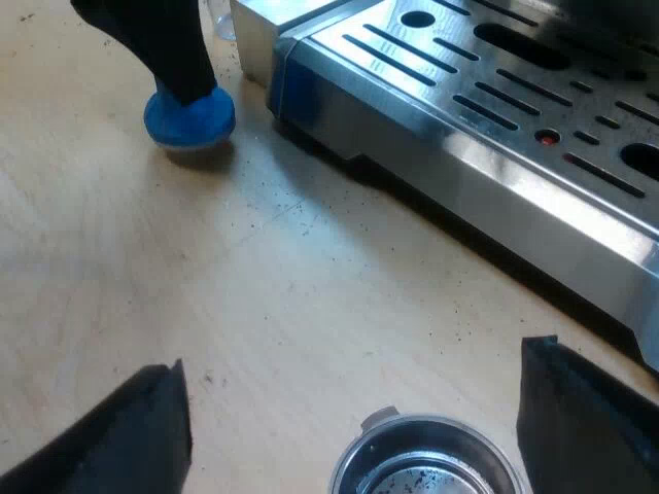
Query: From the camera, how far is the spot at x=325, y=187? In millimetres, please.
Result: Estimated at 344mm.
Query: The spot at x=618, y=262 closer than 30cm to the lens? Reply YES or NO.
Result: YES
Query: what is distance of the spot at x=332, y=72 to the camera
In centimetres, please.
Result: The camera is 32.2cm from the spot at x=332, y=72.
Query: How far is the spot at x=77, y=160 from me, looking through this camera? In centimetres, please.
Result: 36.8cm from the camera.
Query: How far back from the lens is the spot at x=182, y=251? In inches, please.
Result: 12.4in, roughly.
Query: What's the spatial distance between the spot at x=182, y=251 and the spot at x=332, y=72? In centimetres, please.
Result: Around 11.8cm, point to point.
